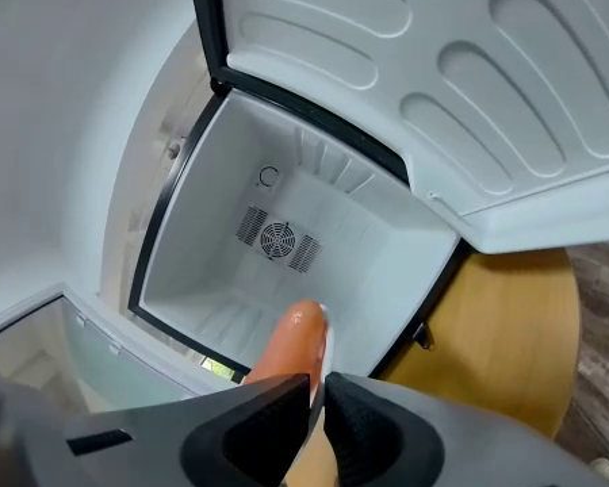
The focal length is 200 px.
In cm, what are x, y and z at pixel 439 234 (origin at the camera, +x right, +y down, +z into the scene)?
(22.8, -2.0, 30.7)

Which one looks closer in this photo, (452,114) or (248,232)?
(452,114)

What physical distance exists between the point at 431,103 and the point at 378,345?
13.62 inches

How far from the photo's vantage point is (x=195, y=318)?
331mm

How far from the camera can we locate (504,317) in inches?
6.97

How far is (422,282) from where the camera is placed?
29.8 cm

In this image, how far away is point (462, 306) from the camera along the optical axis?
251 millimetres

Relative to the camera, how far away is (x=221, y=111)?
263mm

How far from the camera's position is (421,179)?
185 mm

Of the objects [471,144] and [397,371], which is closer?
[471,144]

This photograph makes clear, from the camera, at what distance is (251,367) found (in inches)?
11.70

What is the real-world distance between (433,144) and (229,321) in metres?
0.430

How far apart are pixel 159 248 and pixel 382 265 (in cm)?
44.0

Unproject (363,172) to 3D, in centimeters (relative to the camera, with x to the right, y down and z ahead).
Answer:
(8.6, -10.8, 29.4)

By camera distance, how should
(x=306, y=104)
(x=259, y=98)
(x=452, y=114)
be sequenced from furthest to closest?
(x=259, y=98) > (x=306, y=104) > (x=452, y=114)

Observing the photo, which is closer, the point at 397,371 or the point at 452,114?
the point at 452,114

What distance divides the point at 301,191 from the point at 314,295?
0.831 feet

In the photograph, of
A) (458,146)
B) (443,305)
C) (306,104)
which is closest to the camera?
(458,146)

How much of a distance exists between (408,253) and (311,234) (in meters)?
0.220

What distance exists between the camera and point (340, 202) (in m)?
0.475

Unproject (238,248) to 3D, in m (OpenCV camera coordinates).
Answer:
(-0.159, 0.010, 0.487)

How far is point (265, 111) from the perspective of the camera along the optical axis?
26.8cm

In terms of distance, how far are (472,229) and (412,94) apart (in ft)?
0.495
